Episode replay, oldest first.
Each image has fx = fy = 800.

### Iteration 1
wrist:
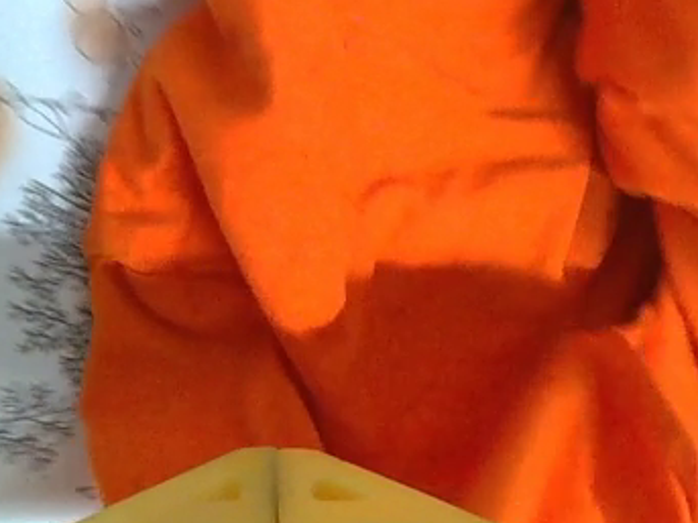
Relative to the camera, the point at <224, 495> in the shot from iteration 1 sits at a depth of 8.1 cm.
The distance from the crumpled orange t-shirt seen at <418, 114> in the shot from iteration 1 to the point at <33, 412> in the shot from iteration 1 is 12.9 cm.

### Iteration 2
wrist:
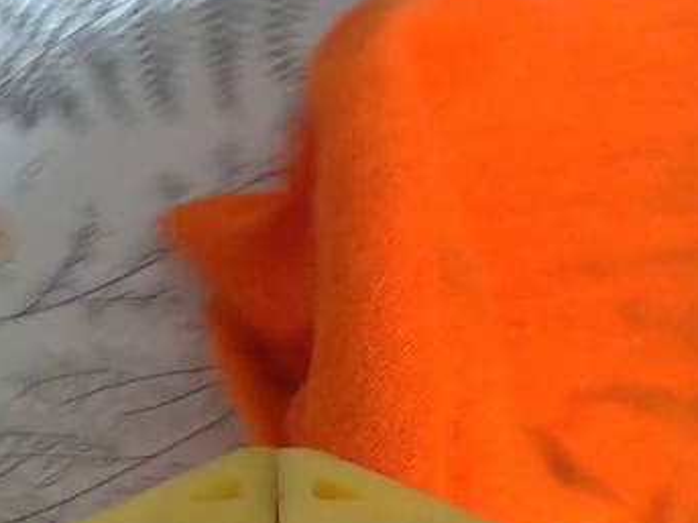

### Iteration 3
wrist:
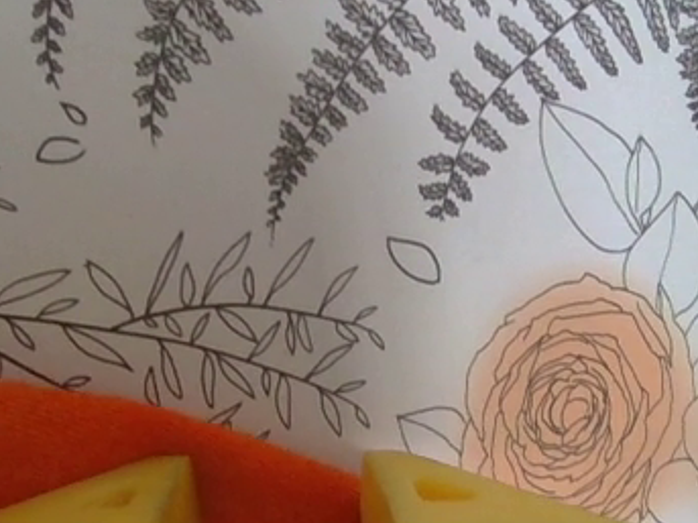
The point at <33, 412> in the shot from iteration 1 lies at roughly 16.0 cm from the camera.
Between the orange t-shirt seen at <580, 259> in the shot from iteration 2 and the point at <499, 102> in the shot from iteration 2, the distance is 5.5 cm.
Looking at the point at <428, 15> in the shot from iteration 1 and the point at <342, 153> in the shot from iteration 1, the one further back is the point at <428, 15> in the shot from iteration 1.
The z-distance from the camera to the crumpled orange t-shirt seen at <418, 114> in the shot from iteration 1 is 22.5 cm.
